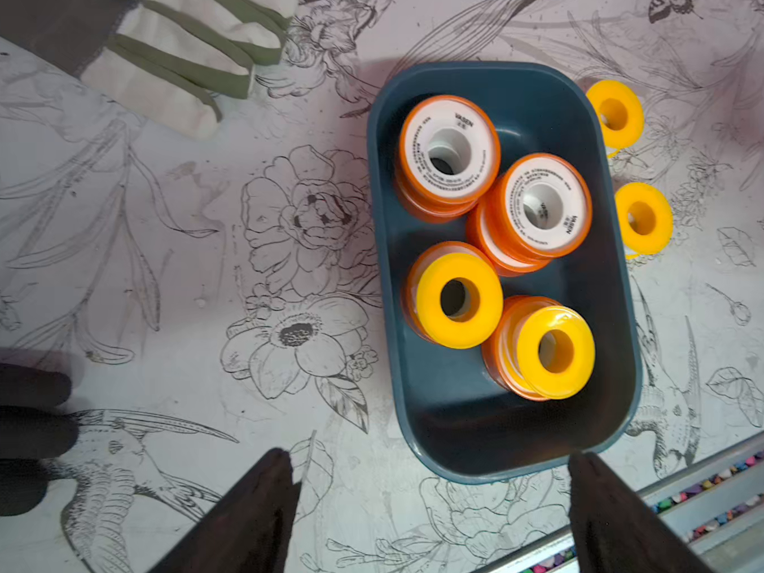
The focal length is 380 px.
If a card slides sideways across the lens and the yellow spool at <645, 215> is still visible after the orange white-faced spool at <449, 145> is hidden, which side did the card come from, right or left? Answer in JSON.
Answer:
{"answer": "left"}
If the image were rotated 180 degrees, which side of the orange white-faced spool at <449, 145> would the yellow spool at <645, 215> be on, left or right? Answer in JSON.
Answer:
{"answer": "left"}
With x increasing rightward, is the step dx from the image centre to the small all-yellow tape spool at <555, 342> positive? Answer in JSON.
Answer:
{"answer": "yes"}
